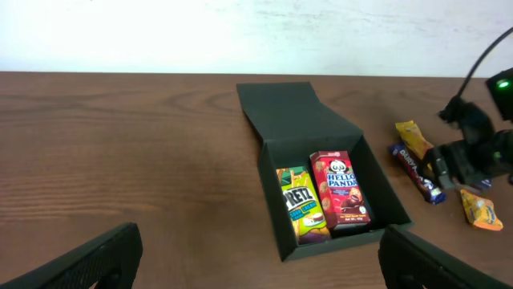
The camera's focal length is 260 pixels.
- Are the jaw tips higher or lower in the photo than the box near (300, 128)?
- lower
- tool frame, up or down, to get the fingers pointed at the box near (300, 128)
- down
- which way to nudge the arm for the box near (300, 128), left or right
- right
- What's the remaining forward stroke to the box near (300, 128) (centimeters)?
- 38.9 centimeters
